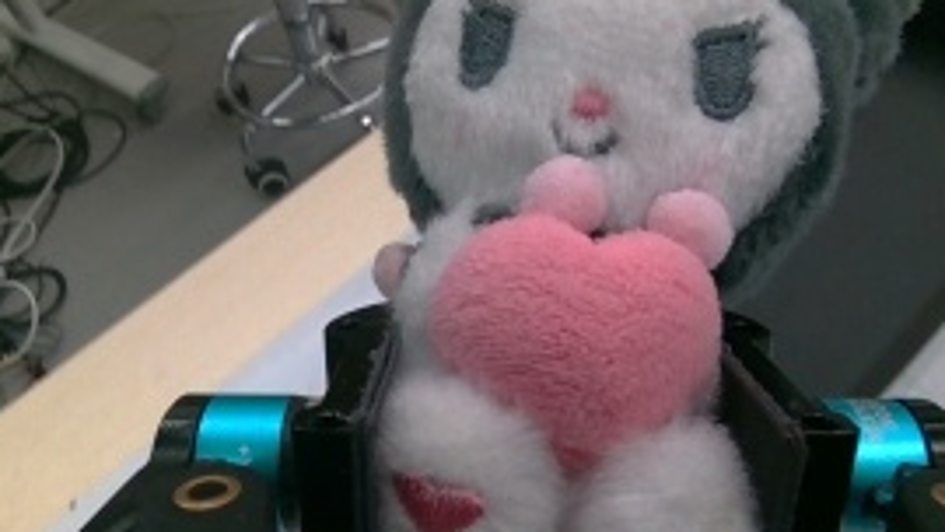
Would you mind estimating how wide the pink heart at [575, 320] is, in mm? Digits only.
25
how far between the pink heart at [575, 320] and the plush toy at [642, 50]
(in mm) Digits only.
30
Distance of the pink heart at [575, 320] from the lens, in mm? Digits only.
67
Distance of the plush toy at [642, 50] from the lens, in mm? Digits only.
76
